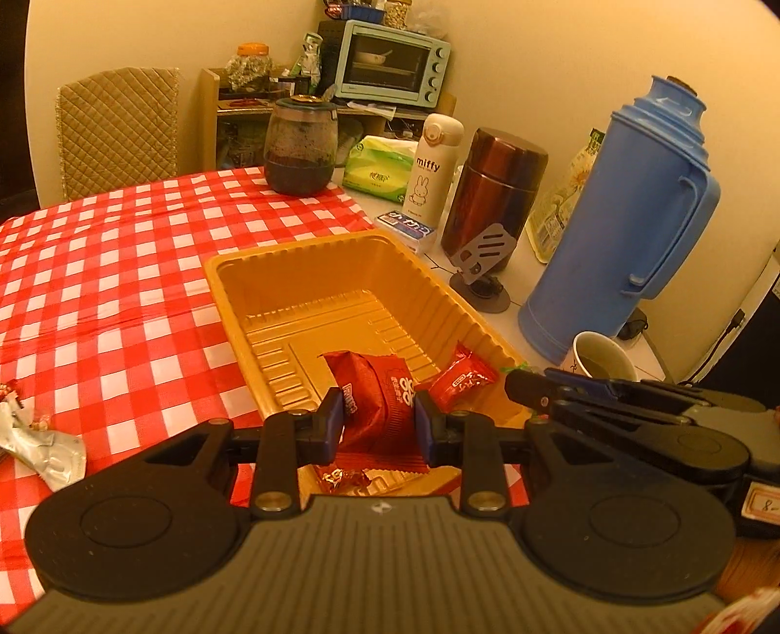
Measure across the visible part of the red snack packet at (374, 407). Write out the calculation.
Physical span ≈ 4.8 cm
Edge pixels: (368, 355), (381, 469)
Apparent span = √((381 - 368)² + (469 - 355)²) = 115 px
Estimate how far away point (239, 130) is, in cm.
123.7
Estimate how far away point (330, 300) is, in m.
0.408
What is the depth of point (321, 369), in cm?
33.4
